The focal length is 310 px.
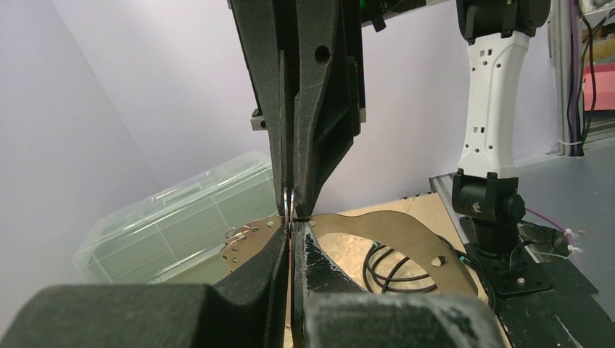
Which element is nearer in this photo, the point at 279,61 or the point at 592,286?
the point at 279,61

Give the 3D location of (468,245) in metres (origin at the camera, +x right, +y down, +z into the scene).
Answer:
(0.271, 0.119, 0.536)

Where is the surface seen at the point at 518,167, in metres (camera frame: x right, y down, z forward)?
(0.465, -0.020, 0.698)

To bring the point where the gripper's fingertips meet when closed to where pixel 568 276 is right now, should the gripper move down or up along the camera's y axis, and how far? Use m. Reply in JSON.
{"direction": "down", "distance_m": 0.113}

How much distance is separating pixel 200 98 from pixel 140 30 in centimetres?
20.1

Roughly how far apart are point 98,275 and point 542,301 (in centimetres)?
69.1

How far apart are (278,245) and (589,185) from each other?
2.292 feet

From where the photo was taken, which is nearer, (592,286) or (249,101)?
(592,286)

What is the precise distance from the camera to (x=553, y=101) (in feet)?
2.19

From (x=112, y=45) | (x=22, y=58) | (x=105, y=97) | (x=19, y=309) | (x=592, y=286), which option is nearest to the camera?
(x=592, y=286)

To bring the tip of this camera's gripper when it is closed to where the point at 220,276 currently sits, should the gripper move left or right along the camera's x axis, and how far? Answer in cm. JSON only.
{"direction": "left", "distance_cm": 17.7}

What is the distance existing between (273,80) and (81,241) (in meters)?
0.71

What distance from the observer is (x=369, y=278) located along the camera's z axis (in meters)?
0.55

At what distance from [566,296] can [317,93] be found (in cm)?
45.7

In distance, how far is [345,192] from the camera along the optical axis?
2.726 feet

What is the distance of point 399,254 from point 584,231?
287 millimetres

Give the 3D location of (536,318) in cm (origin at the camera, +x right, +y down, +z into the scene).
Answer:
(28.4, 18.0, 39.1)

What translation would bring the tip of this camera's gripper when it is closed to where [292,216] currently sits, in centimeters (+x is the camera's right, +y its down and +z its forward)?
(-0.1, -0.6, -0.1)

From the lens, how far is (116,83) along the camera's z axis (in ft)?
2.59

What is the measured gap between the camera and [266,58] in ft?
0.51

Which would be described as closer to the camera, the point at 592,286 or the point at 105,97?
the point at 592,286

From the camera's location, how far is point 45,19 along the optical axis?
0.70m

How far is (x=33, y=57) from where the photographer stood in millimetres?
654

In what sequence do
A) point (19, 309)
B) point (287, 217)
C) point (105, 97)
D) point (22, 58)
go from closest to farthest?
point (287, 217) → point (19, 309) → point (22, 58) → point (105, 97)

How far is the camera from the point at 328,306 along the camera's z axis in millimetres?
34

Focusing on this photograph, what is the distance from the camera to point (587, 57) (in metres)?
0.63

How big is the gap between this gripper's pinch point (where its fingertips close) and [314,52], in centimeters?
8.5
